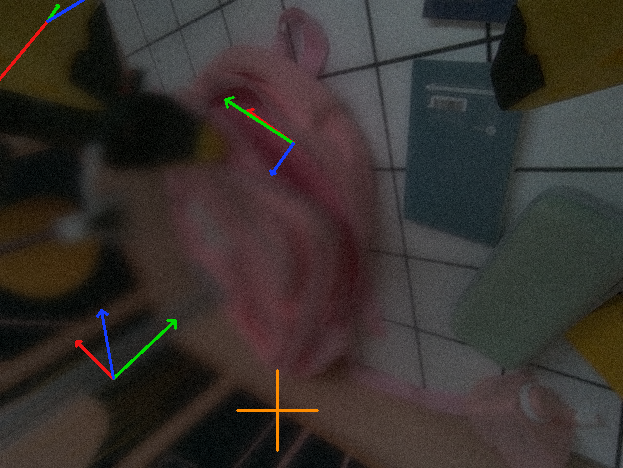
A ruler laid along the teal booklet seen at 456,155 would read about 14.9 cm.
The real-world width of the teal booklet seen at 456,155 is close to 9.2 cm.
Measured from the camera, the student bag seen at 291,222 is 40.4 cm away.
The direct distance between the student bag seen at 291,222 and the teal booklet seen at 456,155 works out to 17.3 cm.
